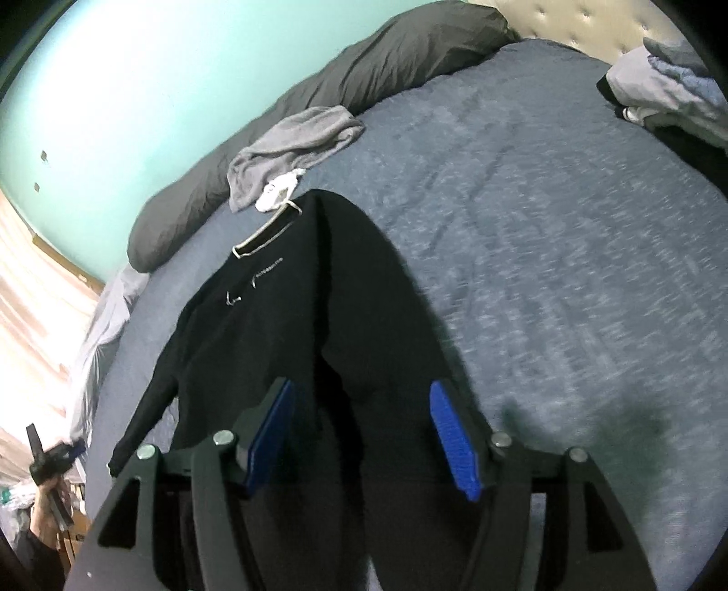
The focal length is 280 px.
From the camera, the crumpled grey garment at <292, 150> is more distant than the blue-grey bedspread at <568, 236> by 44 cm.
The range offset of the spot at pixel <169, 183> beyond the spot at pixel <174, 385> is 63 cm.
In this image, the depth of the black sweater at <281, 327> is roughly 26 cm.
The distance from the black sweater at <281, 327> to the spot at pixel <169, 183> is 132 cm.
